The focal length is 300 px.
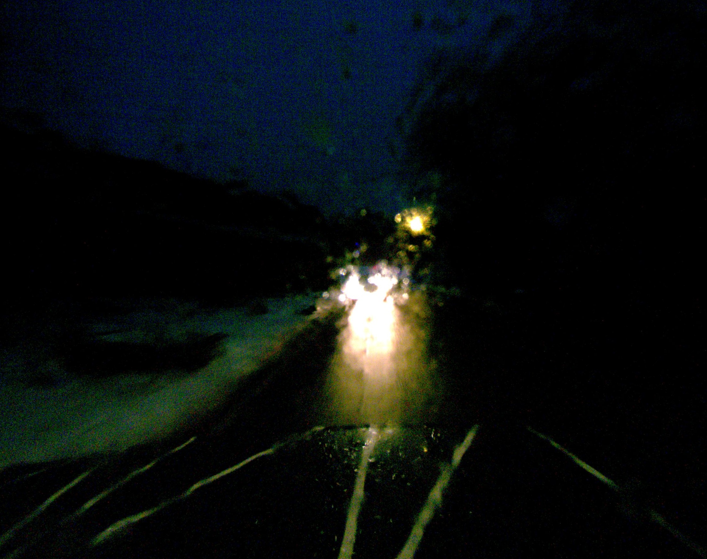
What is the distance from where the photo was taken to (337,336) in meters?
8.08

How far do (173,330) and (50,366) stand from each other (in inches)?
139

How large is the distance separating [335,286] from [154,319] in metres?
20.2

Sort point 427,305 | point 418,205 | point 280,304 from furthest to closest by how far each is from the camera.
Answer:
point 280,304
point 418,205
point 427,305

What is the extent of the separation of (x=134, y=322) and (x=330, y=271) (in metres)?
20.4

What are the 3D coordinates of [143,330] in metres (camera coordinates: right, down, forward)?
(-5.66, 1.36, 8.60)

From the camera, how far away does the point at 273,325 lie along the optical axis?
948cm

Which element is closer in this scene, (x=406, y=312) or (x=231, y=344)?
(x=231, y=344)

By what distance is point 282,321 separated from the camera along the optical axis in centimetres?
1010

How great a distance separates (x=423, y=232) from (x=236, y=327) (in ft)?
62.6

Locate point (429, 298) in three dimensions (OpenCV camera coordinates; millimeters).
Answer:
(3723, 931, 14477)

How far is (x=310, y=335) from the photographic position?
834cm

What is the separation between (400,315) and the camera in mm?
9042

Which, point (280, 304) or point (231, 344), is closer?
point (231, 344)

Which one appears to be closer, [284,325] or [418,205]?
[284,325]

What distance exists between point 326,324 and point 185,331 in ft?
12.7

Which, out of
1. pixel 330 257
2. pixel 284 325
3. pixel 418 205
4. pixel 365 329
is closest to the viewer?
pixel 365 329

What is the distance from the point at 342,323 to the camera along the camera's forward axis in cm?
988

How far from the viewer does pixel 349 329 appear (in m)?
9.09

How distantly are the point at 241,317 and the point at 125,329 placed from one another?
10.6 ft

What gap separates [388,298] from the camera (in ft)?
49.5

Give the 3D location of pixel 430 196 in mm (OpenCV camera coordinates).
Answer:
(3242, -3495, 12420)

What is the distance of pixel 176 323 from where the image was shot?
9.57 meters
